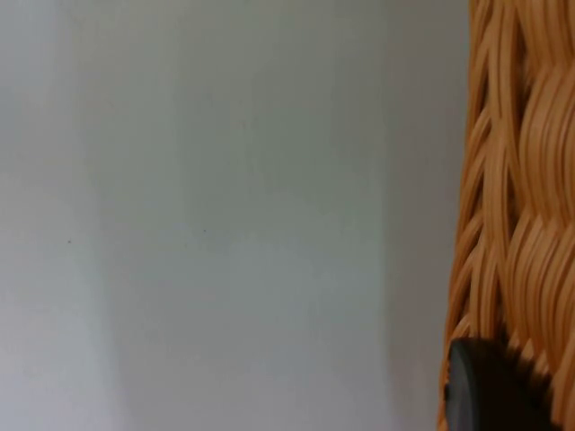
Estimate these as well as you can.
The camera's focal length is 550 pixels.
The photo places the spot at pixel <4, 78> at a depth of 17.8 centimetres.
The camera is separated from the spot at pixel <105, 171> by 19.5 centimetres.
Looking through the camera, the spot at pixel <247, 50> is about 20.8 centimetres away.
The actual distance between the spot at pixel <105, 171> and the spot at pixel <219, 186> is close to 4.2 centimetres.
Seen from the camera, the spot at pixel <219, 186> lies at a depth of 21.2 centimetres.
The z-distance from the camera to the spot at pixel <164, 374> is 21.4 centimetres.
